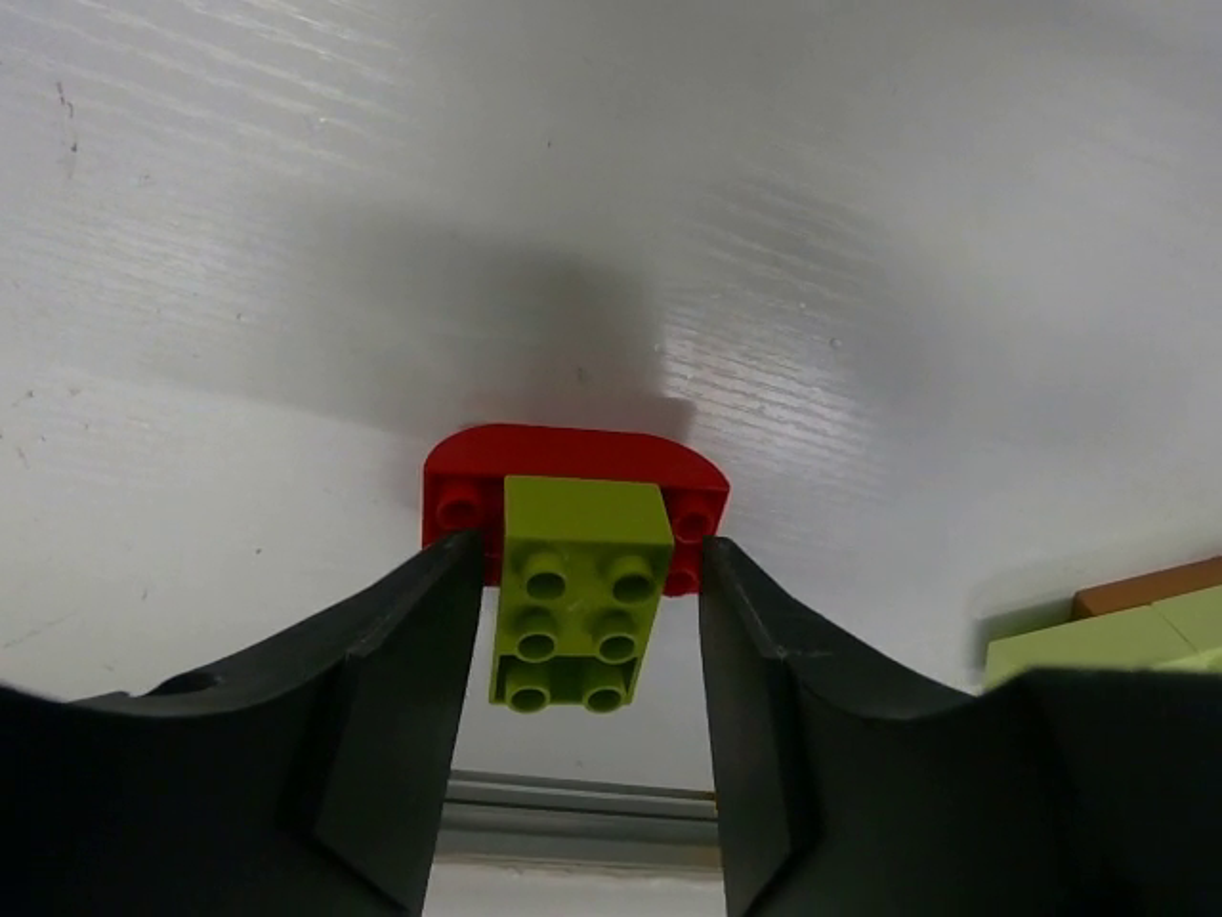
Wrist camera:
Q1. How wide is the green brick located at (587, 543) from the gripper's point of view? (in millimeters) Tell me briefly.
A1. The breadth of the green brick located at (587, 543) is about 29 millimeters.

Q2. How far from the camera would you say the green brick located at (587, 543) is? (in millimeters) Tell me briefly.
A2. The distance between the lens and the green brick located at (587, 543) is 134 millimeters.

